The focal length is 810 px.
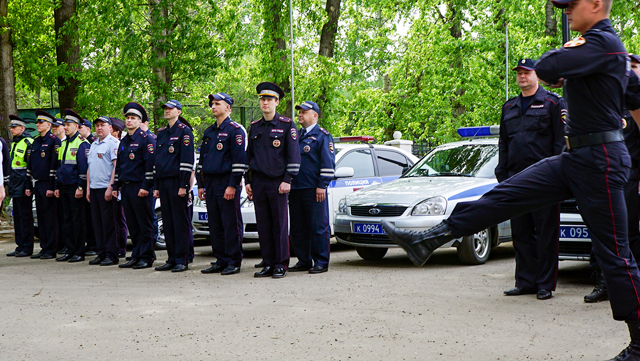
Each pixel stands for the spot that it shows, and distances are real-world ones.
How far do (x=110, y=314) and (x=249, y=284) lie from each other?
7.15 ft

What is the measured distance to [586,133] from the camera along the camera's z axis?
4.75m

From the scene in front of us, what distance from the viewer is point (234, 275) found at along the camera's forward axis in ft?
31.6

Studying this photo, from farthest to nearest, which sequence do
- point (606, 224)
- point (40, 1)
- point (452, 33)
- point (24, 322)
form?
point (452, 33), point (40, 1), point (24, 322), point (606, 224)

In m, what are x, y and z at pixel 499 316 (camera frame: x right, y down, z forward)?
(1.43, 1.08, 6.55)

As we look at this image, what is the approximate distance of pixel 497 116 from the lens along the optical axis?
90.4ft

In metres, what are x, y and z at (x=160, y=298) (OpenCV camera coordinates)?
(-1.52, 1.12, 7.71)

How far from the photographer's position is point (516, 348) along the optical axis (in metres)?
5.35

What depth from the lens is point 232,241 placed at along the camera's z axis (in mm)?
9928

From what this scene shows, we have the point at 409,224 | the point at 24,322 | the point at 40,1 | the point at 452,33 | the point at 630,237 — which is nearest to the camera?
the point at 24,322

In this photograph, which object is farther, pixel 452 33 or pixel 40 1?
pixel 452 33

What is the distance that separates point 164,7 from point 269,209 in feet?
30.8

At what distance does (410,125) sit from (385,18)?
5.00m

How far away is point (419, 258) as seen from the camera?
5173mm

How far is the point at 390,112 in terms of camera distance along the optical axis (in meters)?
30.2

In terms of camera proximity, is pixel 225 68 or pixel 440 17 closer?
pixel 225 68

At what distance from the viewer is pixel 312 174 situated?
10029mm

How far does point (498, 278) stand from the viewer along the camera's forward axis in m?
8.88

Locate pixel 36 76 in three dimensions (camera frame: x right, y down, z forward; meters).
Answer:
(-7.01, -2.57, 19.79)

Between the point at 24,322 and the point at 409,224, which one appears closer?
the point at 24,322

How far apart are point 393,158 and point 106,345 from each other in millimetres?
8104

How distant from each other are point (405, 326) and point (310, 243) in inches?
156

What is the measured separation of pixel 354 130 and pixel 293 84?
41.9 ft
